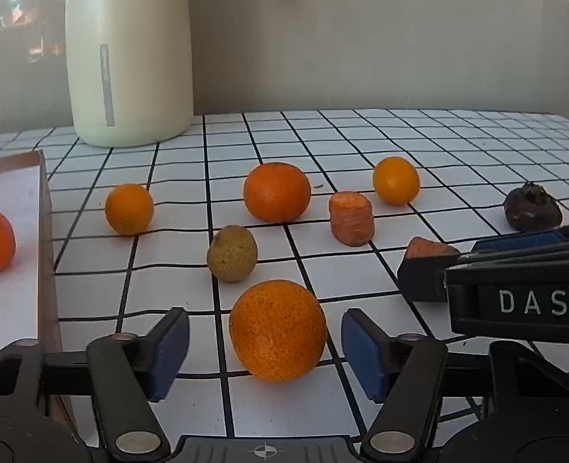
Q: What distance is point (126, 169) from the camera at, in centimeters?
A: roughly 35.8 cm
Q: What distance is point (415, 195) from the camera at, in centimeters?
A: roughly 30.2 cm
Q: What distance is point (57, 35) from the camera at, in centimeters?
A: roughly 45.9 cm
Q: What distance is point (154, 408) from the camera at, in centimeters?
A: roughly 15.1 cm
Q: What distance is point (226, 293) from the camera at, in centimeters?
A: roughly 21.7 cm
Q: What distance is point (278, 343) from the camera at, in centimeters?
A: roughly 15.1 cm
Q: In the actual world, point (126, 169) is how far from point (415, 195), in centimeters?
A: roughly 24.0 cm
